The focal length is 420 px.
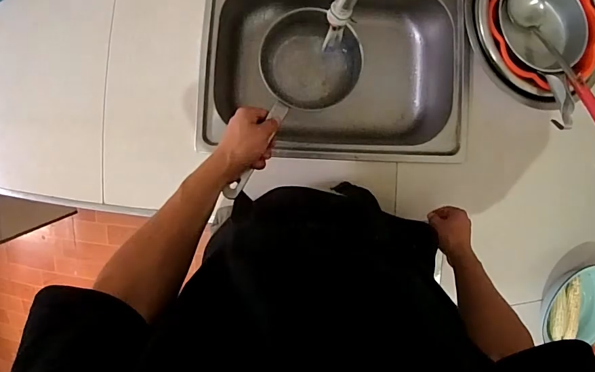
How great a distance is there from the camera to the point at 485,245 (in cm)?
84.5

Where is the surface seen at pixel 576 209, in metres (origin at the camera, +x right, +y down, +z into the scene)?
(0.657, 0.083, 0.837)

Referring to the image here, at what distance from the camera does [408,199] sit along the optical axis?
0.814m

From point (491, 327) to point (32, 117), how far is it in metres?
0.956

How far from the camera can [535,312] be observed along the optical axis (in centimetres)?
84.7

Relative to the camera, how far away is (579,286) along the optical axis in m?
0.831

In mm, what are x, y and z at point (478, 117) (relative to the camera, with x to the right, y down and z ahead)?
(371, -132, 792)

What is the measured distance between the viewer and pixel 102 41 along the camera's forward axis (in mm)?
768

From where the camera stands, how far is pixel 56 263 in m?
1.608

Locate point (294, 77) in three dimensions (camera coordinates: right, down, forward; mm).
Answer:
(-6, -189, 714)

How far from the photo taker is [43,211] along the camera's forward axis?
114.1cm

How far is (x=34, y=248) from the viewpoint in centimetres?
159.3

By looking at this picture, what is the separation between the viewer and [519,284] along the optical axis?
0.855m

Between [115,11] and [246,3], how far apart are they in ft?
1.015
